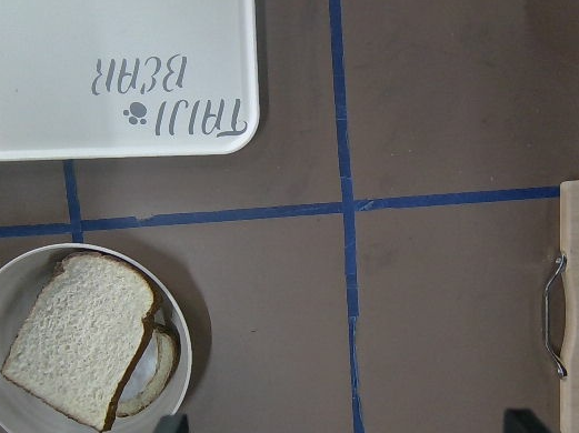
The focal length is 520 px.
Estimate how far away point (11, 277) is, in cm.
45.0
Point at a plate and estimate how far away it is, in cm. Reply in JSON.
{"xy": [7, 298], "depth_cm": 46.1}
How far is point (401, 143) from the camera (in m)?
0.452
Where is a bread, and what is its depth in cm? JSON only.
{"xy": [78, 345], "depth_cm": 43.6}
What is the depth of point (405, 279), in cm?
46.7
